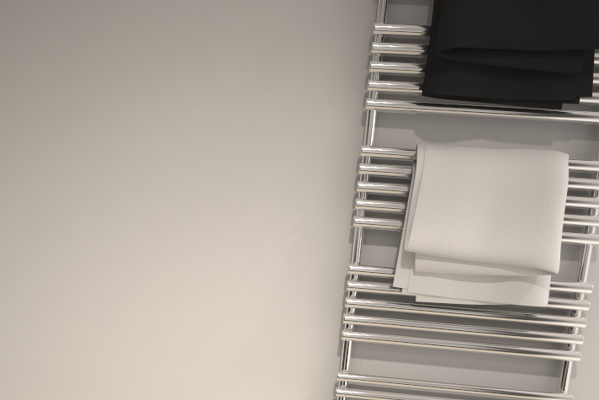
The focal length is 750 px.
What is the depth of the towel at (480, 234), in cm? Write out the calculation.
Edges: (403, 224), (562, 224)
Actual size: about 30.7 cm
Size in pixels = 562 - 403 = 159 px
Depth = focal length * actual size / size in pixels = 750 * 30.7 / 159 = 144.8 cm
